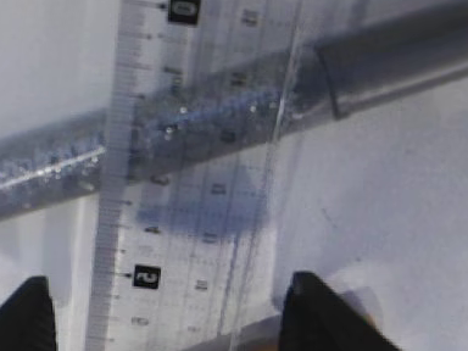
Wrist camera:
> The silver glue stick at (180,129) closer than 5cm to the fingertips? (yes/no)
Yes
